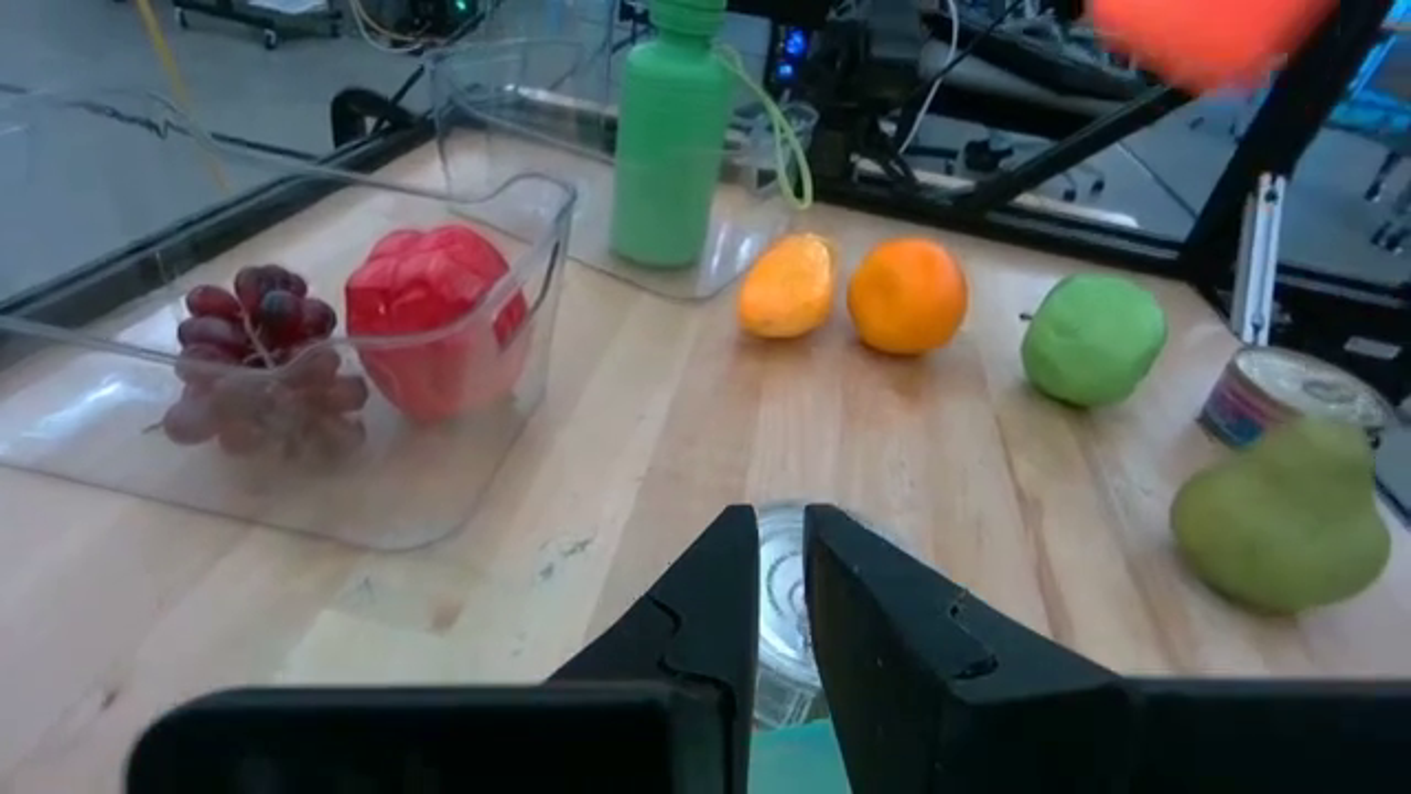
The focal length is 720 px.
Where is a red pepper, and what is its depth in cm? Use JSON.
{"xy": [428, 274], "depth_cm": 29.6}
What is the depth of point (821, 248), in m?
0.467
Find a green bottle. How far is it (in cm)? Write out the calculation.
Pixel: (677, 80)
Edges: (618, 126), (723, 137)
Size in the image = √((723 − 618)² + (137 − 126)²) = 106 px
Real size ≈ 6.9 cm
Distance from the camera = focal length × real size ÷ size in the image = 720 × 6.9 ÷ 106 = 46.9 cm
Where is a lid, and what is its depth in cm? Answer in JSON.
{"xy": [1301, 382], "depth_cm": 43.3}
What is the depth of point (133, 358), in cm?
23.2
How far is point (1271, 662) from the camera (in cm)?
30.8
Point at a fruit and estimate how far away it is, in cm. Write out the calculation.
Pixel: (909, 294)
Edges: (847, 296), (966, 296)
Size in the image = 966 − 847 = 119 px
Real size ≈ 7.3 cm
Distance from the camera = focal length × real size ÷ size in the image = 720 × 7.3 ÷ 119 = 44.2 cm
